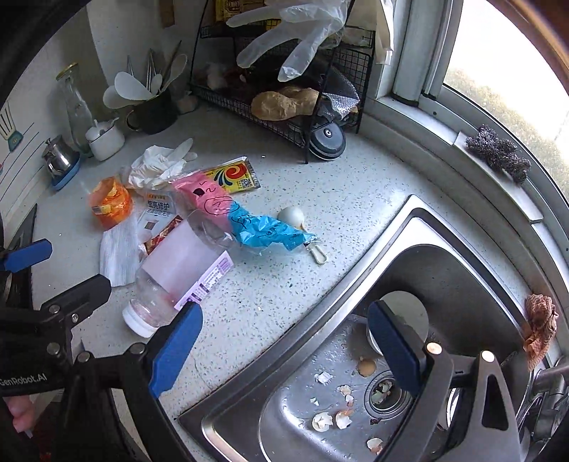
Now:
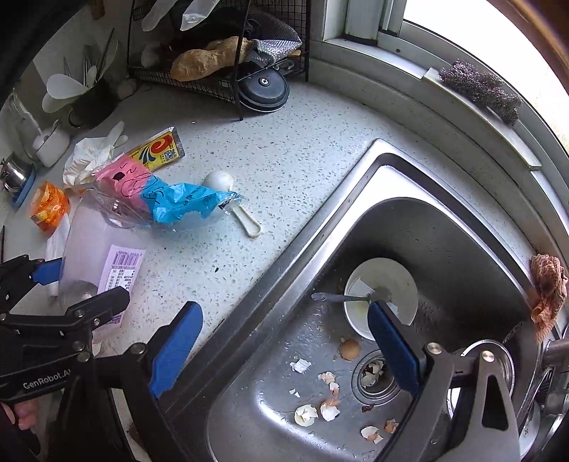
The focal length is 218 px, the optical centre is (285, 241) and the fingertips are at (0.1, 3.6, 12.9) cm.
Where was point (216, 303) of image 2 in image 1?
[288, 311]
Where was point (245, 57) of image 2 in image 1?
[318, 110]
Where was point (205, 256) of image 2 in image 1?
[281, 273]
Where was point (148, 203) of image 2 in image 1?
[233, 225]
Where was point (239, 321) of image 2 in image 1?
[305, 326]
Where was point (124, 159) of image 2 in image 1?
[199, 176]
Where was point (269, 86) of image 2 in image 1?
[332, 137]
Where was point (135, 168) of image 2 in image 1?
[214, 188]
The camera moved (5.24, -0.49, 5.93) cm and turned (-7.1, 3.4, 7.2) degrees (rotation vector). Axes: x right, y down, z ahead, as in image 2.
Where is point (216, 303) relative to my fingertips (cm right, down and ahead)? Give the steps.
In image 1: (288, 311)
Lens distortion: too large to triangulate
Estimated depth ≈ 16.1 cm
Right of the camera ≈ -5.5 cm
Down from the camera ≈ 4.9 cm
From the fingertips = (right, down, depth) − fingertips = (-5.5, 4.9, 16.1) − (0.1, 3.6, 12.9) = (-5.6, 1.3, 3.2) cm
Between the fingers? no
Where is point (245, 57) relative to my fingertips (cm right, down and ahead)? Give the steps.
In image 1: (318, 110)
Lens distortion: too large to triangulate
Estimated depth ≈ 17.7 cm
Right of the camera ≈ -4.6 cm
Down from the camera ≈ -21.0 cm
From the fingertips = (right, down, depth) − fingertips = (-4.6, -21.0, 17.7) − (0.1, 3.6, 12.9) = (-4.7, -24.6, 4.8) cm
Between the fingers? no
